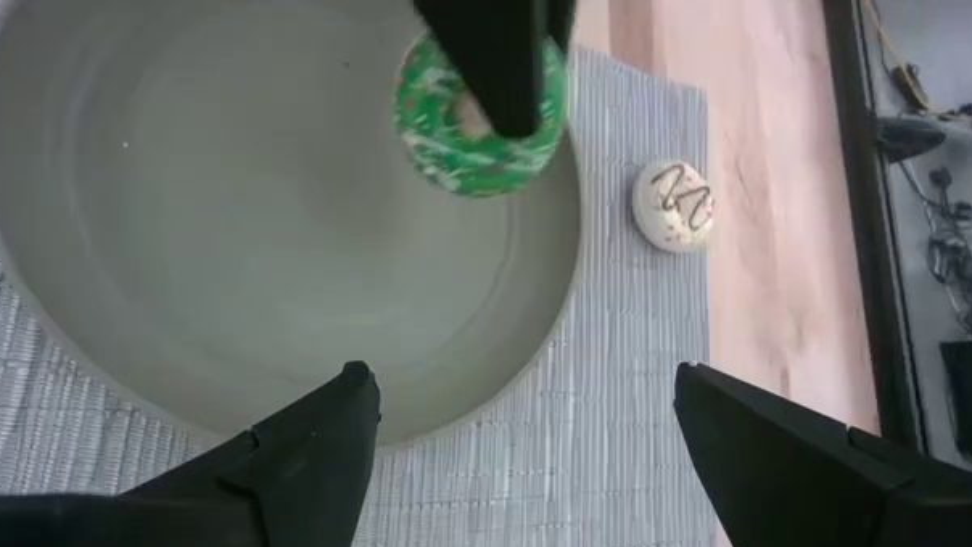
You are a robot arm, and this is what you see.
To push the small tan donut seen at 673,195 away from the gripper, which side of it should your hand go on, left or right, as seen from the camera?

left

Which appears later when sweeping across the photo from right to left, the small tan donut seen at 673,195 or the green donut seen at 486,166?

the green donut

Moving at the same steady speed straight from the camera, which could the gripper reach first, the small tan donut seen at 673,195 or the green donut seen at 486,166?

the green donut

